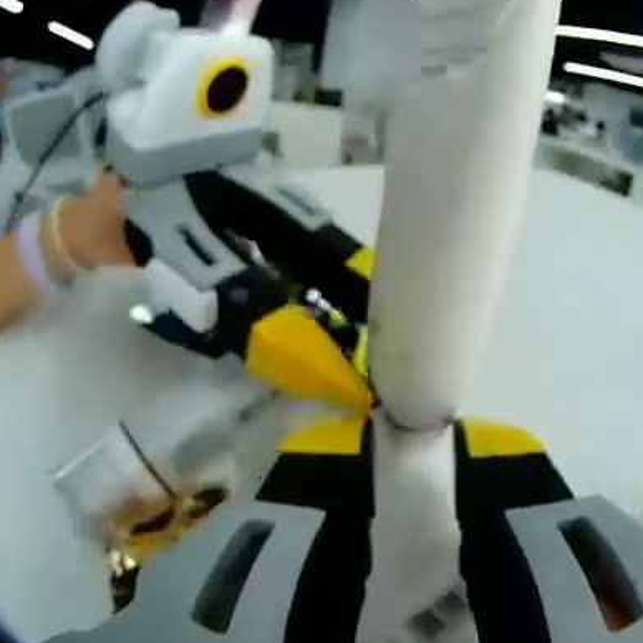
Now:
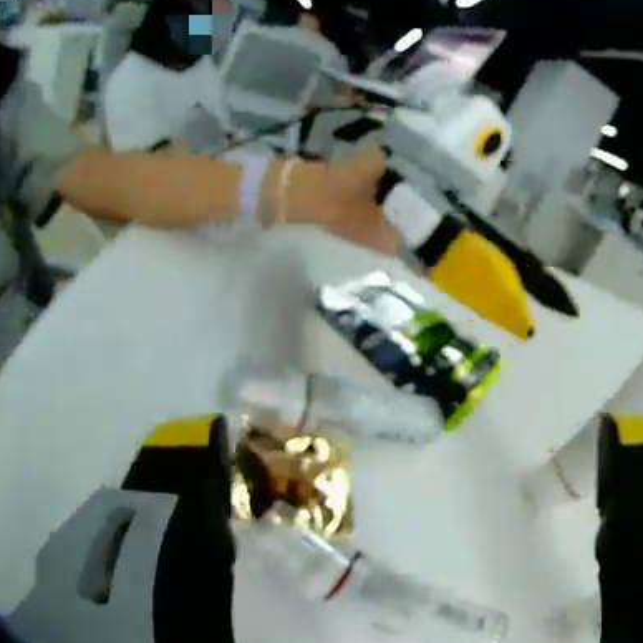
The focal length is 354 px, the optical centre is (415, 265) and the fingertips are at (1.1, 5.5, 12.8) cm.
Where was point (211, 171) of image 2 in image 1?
out of view
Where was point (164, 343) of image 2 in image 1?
[22, 459]
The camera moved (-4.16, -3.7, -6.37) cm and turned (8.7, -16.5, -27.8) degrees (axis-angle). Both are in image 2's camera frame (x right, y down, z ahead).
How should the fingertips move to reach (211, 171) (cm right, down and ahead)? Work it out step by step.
Match in image 1: out of view, so can't triangulate
Estimated depth ≈ 25.2 cm
Right of the camera ≈ -17.0 cm
Down from the camera ≈ -7.8 cm
Offset = (right, down, depth) - fingertips = (-17.0, -7.8, 25.2) - (1.1, 5.5, 12.8) = (-18.1, -13.3, 12.4) cm
Between the fingers? no
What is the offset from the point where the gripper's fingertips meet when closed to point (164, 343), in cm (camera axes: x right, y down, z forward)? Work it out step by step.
Match in image 1: (22, 459)
Lens distortion: too large to triangulate
Estimated depth ≈ 18.0 cm
Right of the camera ≈ -16.0 cm
Down from the camera ≈ 5.0 cm
Offset = (right, down, depth) - fingertips = (-16.0, 5.0, 18.0) - (1.1, 5.5, 12.8) = (-17.1, -0.5, 5.2) cm
Between the fingers? no
